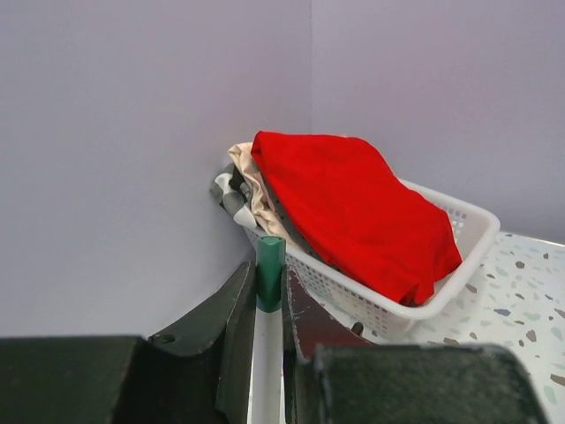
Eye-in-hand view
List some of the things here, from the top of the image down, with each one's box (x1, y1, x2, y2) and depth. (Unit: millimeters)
- red cloth: [252, 132, 462, 305], 511 mm
- beige cloth: [228, 142, 299, 248], 479 mm
- gray checkered cloth: [210, 163, 257, 229], 494 mm
- white plastic basket: [245, 181, 500, 340], 515 mm

